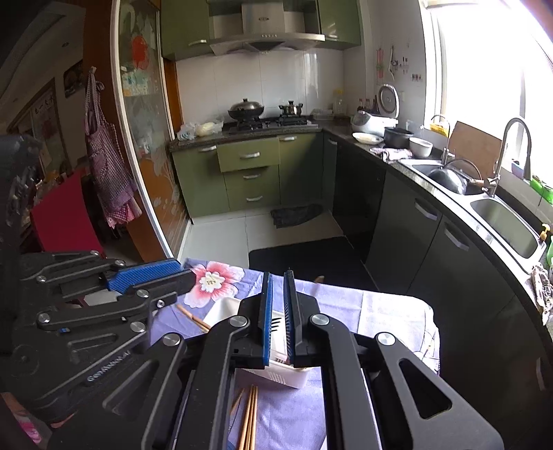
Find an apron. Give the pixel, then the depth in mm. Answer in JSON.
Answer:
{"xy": [107, 169], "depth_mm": 901}

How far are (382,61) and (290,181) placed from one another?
1420 mm

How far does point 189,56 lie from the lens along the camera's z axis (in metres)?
1.39

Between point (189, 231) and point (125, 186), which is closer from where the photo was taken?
point (125, 186)

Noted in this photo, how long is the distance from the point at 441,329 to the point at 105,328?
3.167 ft

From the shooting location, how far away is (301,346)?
71mm

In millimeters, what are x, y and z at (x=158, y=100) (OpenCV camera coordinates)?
(-929, -1017, 1286)

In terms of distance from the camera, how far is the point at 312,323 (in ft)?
0.25

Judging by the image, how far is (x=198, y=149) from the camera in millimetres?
1538

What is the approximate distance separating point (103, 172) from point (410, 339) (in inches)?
57.85

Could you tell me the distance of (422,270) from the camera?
2.371 feet

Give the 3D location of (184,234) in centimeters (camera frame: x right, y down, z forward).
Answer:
(-80.1, 4.9, 176.7)

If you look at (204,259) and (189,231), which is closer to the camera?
(204,259)

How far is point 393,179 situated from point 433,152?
529 mm

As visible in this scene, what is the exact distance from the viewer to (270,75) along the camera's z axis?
5.628ft

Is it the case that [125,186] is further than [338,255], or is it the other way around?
[338,255]

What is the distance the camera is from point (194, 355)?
0.214ft

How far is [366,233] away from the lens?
1239 mm
